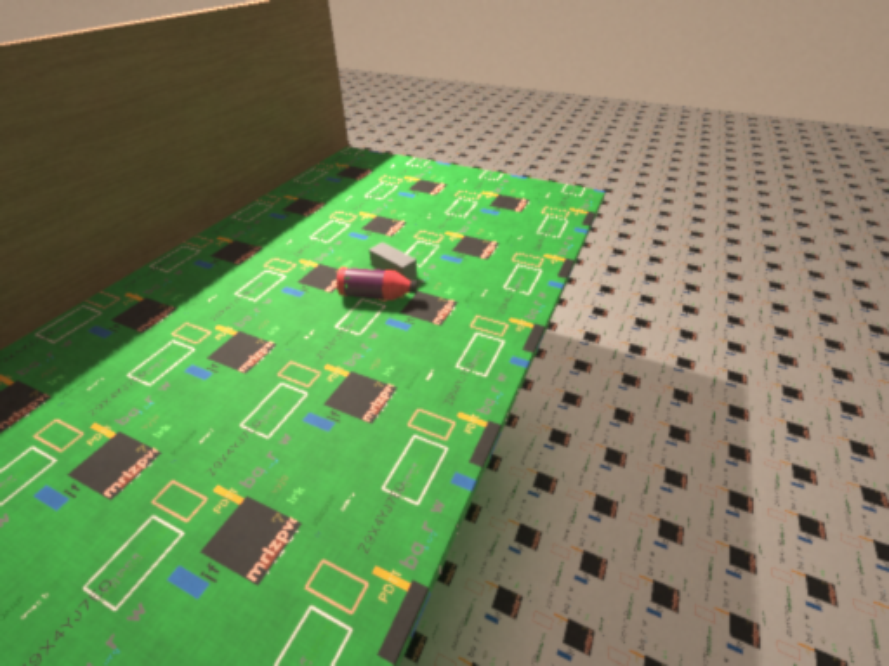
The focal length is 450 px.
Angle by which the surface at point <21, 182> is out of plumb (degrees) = 0
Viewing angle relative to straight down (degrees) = 48
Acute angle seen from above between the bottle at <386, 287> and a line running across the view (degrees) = 8
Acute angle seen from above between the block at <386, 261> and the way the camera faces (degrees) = 48
